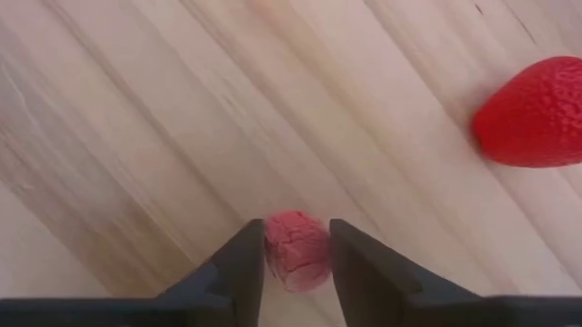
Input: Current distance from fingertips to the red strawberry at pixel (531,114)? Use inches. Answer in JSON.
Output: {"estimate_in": 3.7}
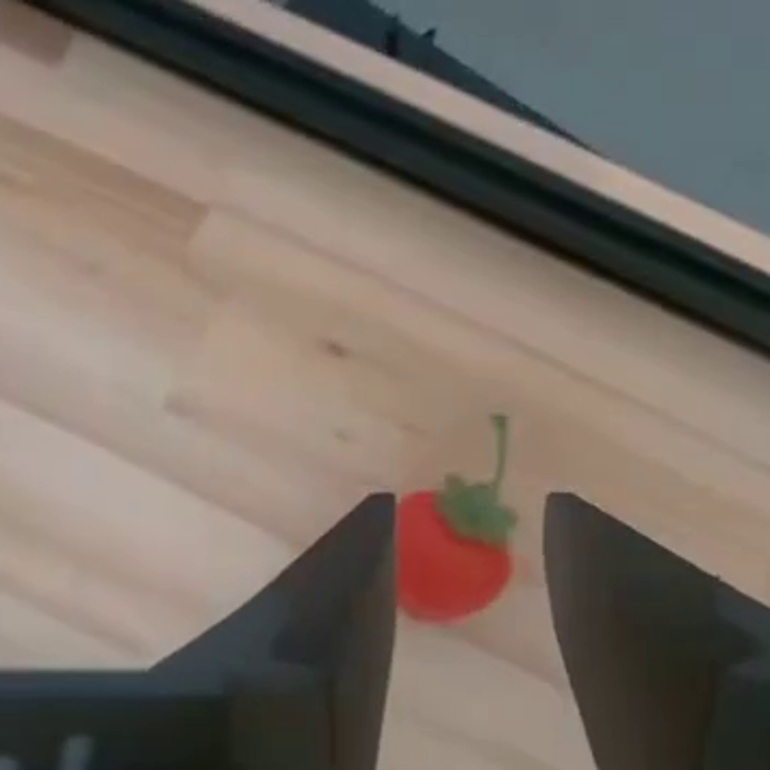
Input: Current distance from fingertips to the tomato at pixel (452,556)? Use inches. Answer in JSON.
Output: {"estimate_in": 4.0}
